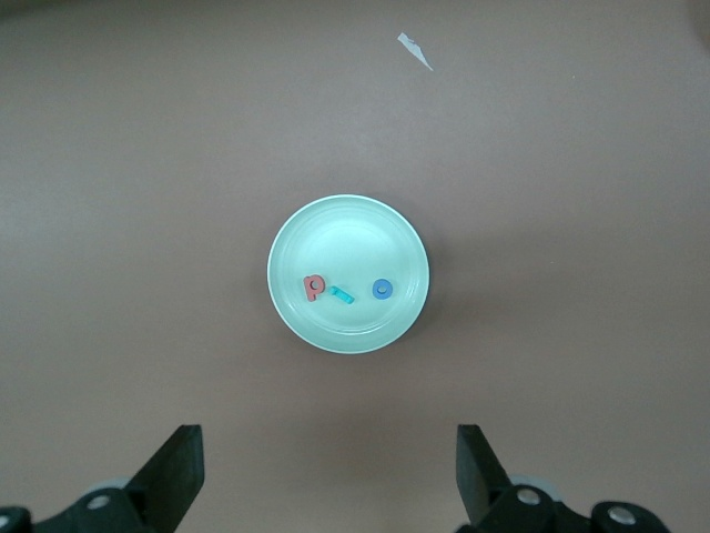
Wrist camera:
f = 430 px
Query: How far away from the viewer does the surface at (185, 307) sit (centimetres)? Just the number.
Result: 57.3
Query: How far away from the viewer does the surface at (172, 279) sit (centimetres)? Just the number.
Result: 56.7
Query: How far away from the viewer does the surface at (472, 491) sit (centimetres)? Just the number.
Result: 13.0
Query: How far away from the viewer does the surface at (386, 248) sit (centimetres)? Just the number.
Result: 53.3
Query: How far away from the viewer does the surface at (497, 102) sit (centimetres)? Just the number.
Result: 49.4
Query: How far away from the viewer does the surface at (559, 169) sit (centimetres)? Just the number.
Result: 50.3
